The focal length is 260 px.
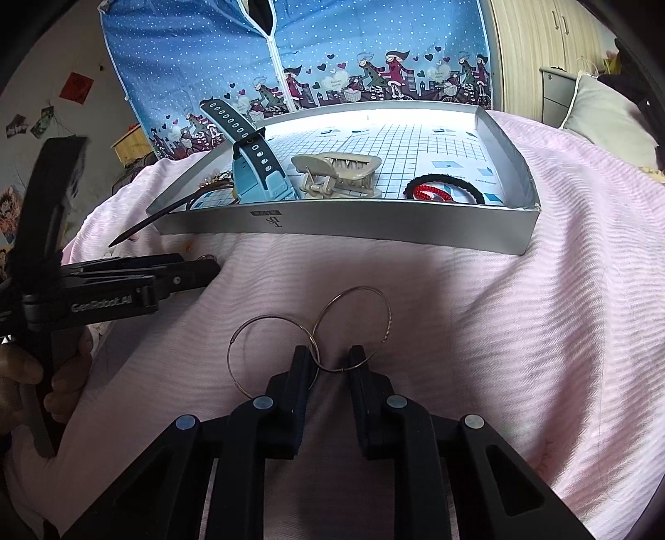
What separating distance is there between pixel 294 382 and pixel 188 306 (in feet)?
0.36

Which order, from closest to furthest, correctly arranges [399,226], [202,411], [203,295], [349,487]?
[349,487] < [202,411] < [399,226] < [203,295]

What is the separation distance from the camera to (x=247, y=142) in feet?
0.46

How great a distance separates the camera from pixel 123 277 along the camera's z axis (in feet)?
0.35

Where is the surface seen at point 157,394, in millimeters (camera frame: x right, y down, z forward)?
(-96, 59, 111)

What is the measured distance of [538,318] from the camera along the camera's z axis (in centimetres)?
9.1

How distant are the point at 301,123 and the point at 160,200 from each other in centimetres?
23.0

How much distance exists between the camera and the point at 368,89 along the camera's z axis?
2.183 ft

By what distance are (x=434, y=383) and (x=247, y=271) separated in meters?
0.13

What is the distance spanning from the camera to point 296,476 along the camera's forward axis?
2.98 inches

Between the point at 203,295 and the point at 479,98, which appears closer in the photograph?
the point at 203,295

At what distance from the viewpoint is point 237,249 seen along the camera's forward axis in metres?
0.18

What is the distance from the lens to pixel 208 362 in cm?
12.0

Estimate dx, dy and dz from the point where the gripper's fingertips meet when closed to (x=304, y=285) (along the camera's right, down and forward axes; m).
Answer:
(-0.015, -0.039, 0.011)

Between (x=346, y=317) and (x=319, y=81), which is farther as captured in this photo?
(x=319, y=81)

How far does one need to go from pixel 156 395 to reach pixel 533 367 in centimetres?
18.9

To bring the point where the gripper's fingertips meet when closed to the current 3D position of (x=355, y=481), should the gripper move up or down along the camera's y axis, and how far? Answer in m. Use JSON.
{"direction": "down", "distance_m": 0.032}

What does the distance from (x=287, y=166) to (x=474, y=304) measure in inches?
8.84

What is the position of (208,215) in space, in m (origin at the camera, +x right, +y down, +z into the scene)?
(-0.095, -0.058, 0.180)

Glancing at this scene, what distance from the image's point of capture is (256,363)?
0.372 feet

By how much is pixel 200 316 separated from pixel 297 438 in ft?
0.36

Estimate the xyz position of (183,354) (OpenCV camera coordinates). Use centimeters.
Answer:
(-8.4, 3.8, 12.6)

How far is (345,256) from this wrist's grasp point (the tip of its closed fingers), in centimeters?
5.9

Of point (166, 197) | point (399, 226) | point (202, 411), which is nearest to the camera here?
point (202, 411)

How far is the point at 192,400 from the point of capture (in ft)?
0.34

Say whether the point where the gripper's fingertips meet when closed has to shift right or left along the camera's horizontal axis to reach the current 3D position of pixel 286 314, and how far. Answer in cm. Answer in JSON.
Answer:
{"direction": "left", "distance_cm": 2.3}

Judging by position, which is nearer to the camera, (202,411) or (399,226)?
(202,411)
